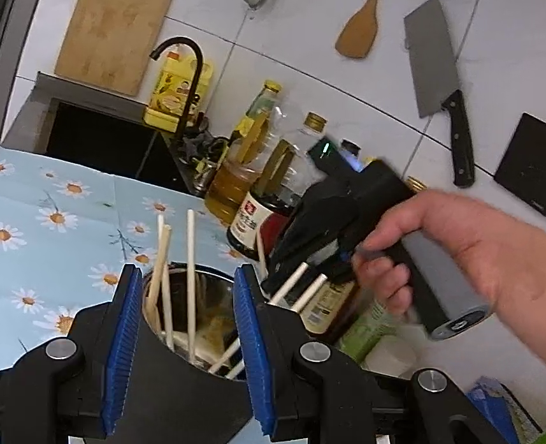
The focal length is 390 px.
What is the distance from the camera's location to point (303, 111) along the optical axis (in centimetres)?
78.2

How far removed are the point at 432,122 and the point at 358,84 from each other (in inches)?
7.32

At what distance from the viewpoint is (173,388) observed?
191mm

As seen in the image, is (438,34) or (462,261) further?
(438,34)

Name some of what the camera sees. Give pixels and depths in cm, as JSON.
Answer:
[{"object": "black utensil holder", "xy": [176, 397], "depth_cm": 19.3}, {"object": "bench", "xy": [36, 212], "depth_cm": 47.8}]

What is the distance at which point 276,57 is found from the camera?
2.972 ft

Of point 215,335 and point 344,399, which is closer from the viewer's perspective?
point 344,399

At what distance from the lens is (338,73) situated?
703mm

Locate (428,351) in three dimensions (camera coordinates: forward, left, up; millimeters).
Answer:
(458, -204, -166)

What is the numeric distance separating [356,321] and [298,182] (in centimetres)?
24.6

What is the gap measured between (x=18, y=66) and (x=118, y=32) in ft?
1.05

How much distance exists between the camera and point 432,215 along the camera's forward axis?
256 mm

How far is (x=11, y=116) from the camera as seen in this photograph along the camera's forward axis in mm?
960

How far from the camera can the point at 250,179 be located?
717 millimetres

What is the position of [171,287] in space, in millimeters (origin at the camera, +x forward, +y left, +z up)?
(254, 67, -44)

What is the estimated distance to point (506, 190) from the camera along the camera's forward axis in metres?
0.41

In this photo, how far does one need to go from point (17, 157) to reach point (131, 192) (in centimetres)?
21.9

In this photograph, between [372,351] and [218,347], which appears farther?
[372,351]
